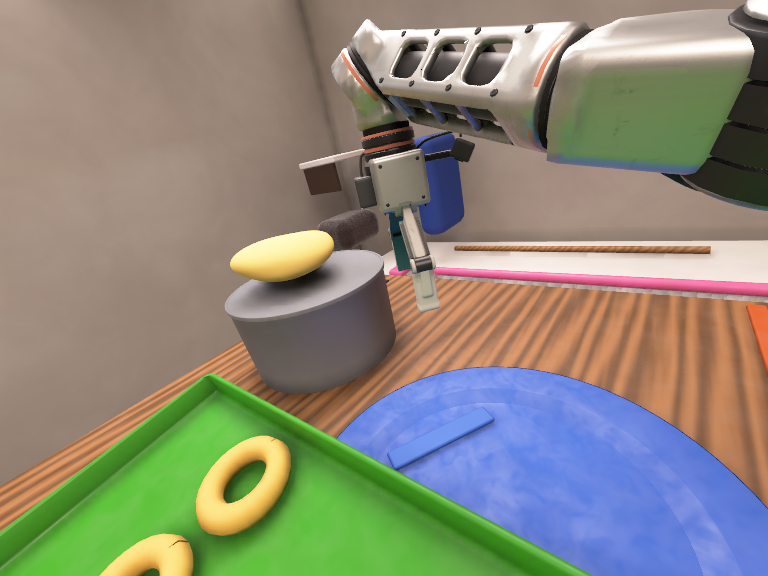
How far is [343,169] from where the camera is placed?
2182 millimetres

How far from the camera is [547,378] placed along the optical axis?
578 millimetres

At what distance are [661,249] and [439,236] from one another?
1039 millimetres

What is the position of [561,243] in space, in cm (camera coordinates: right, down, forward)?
(79.6, -19.9, 147.7)

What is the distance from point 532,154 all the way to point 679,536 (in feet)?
4.799

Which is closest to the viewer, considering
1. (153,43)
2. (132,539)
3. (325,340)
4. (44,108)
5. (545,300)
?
(132,539)

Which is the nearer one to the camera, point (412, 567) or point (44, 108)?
point (412, 567)

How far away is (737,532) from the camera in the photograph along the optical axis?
0.334 m

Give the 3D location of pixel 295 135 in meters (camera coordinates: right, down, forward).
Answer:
(-0.510, -0.878, 1.897)

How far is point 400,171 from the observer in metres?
0.364

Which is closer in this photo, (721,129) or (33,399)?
(721,129)

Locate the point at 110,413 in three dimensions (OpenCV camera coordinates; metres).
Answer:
(-1.112, 0.510, 1.339)

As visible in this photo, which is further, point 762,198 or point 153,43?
point 153,43

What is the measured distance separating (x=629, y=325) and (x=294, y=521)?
2.337 ft

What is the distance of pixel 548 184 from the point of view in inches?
58.68

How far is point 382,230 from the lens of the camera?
7.247 feet

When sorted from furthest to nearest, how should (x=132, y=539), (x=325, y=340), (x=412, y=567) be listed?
(x=325, y=340) → (x=132, y=539) → (x=412, y=567)

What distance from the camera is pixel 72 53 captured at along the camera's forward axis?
1.170 m

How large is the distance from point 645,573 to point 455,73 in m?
0.500

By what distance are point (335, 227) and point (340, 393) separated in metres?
1.066

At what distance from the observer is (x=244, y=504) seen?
37.3cm

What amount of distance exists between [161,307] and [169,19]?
3.994 ft

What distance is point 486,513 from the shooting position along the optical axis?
1.349 feet
